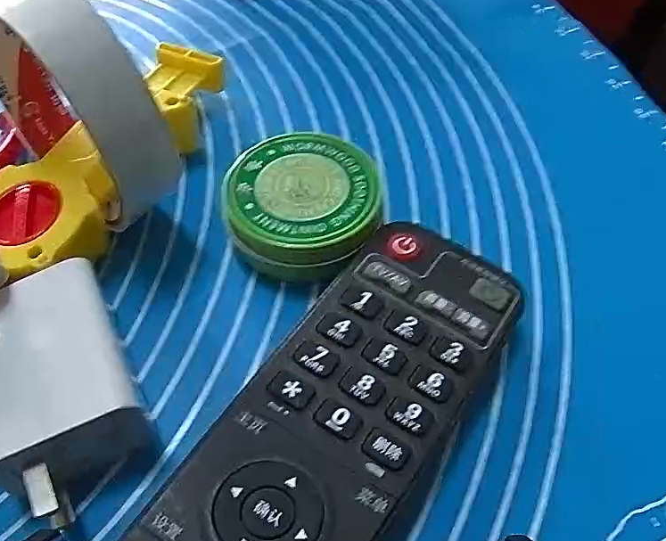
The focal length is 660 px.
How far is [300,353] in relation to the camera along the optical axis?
6.58 inches

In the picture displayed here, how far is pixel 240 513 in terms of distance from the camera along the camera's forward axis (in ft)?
0.47

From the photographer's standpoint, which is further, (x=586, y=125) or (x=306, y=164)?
(x=586, y=125)

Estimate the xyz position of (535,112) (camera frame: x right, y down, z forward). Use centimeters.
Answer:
(7.9, -6.4, 25.2)

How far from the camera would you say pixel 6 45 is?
19.5 cm

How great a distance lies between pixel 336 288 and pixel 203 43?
15.0 centimetres

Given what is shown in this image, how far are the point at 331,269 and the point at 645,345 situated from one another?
0.332ft

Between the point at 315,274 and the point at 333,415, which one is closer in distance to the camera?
the point at 333,415

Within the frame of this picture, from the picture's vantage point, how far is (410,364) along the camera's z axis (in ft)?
0.55

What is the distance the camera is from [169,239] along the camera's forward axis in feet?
0.70

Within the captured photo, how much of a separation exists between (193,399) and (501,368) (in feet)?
0.29

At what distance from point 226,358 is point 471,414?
7.1 cm

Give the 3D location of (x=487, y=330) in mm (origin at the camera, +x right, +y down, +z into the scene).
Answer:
(42, 15, 177)

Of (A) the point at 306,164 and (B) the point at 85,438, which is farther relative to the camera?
(A) the point at 306,164

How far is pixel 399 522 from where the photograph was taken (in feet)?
0.53

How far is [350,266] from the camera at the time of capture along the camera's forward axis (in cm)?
18.7

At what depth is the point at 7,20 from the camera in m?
0.15

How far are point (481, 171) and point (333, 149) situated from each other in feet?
0.18

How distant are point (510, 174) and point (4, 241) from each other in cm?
16.9

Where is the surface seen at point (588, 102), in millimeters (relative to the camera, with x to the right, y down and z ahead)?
(105, -73, 259)

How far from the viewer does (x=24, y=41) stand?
151 mm

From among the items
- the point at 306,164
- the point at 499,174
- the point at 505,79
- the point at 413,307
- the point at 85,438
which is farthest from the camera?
the point at 505,79

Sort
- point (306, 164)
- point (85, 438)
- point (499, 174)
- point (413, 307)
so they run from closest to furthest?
1. point (85, 438)
2. point (413, 307)
3. point (306, 164)
4. point (499, 174)
